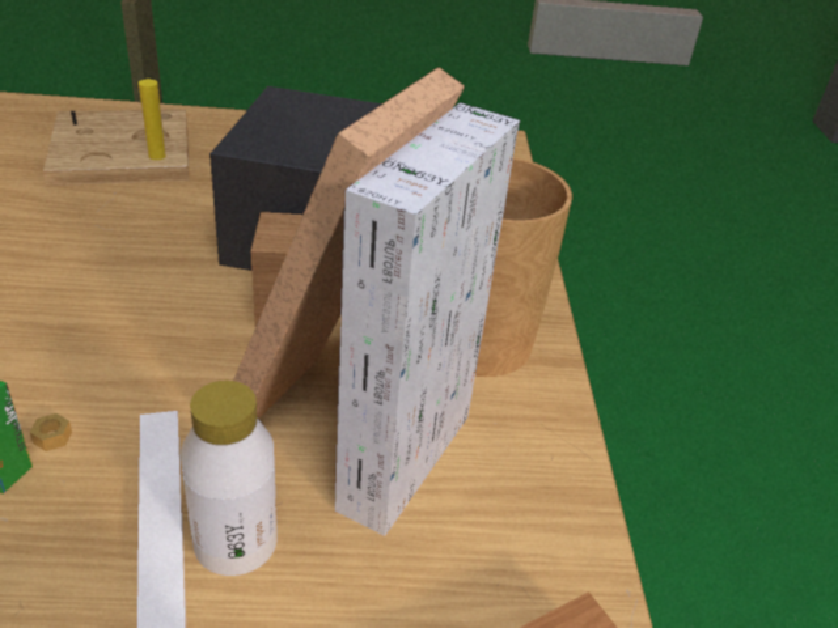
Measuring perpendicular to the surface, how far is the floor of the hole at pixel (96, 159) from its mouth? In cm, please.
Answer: 0.3 cm.
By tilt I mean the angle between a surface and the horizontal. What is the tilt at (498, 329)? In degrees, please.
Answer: 88 deg.
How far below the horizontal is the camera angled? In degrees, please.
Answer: 38 deg.
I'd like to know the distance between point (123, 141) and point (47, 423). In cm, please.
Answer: 35.3 cm.
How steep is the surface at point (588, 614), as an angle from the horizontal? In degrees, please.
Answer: 0 deg.
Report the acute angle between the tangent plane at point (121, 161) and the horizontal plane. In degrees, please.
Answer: 1 deg.
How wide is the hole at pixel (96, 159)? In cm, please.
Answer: 2.7 cm.
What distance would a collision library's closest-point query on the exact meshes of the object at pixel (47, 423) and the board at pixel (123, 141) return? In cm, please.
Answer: 29.6 cm.
